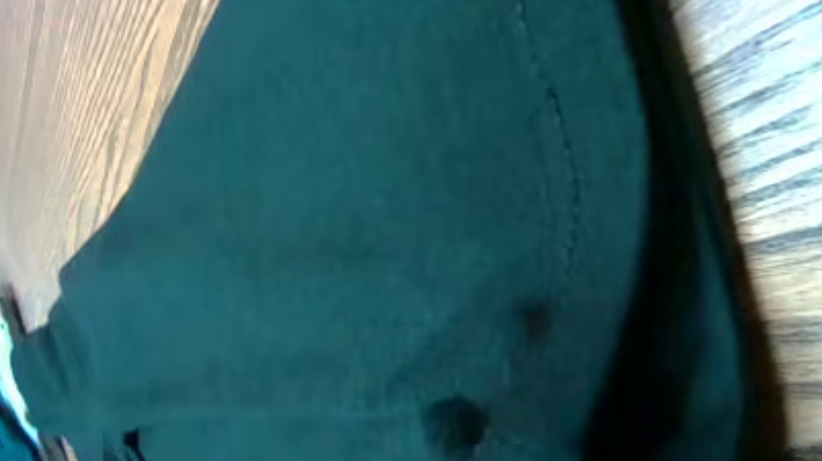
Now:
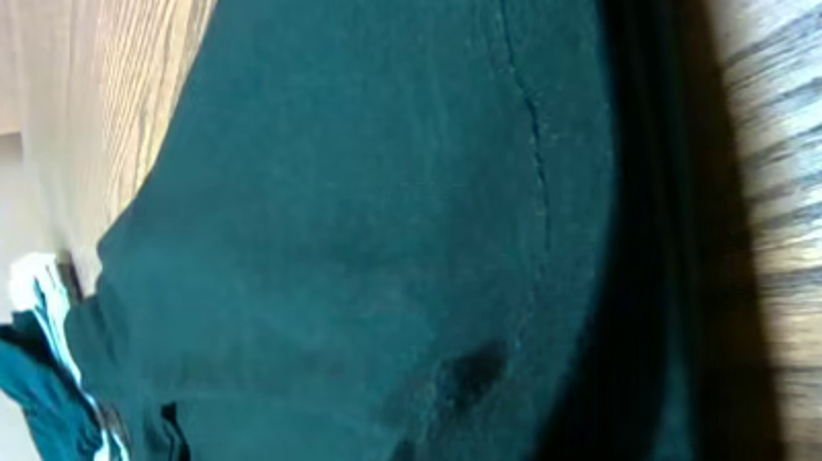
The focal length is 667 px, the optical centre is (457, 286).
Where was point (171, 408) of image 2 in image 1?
[133, 435]
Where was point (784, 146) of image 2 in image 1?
[733, 145]
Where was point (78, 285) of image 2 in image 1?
[21, 320]
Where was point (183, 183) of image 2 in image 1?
[162, 204]
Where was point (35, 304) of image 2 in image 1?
out of view
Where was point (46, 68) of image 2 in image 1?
out of view
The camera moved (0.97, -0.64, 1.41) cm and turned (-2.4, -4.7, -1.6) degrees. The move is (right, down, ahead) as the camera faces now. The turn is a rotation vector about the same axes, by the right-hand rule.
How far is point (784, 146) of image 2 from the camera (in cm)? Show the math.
Same point in image 1: (733, 145)
Lens distortion: small
Corrected for the turn = (733, 145) rotated by (2.4, 4.7, 1.6) degrees = (807, 118)
Disparity in y = 118 - 146 = -28 px
Pixels from centre = 118 - 286 = -168 px
Depth = (focal length * move down - pixels from centre * move ahead) / disparity = (667 * (-0.64) - (-168) * 1.41) / (-28) = (-426.88 - (-236.88)) / (-28) = -190 / (-28) = 6.8 cm
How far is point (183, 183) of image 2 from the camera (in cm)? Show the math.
Same point in image 1: (162, 204)
Lens distortion: small
Corrected for the turn = (162, 204) rotated by (2.4, 4.7, 1.6) degrees = (226, 171)
Disparity in x = 226 - 183 = 43 px
Pixels from centre = 226 - 457 = -231 px
Depth = (focal length * move right - pixels from centre * move ahead) / disparity = (667 * 0.97 - (-231) * 1.41) / 43 = (646.99 - (-325.71)) / 43 = 972.7 / 43 = 22.6 cm
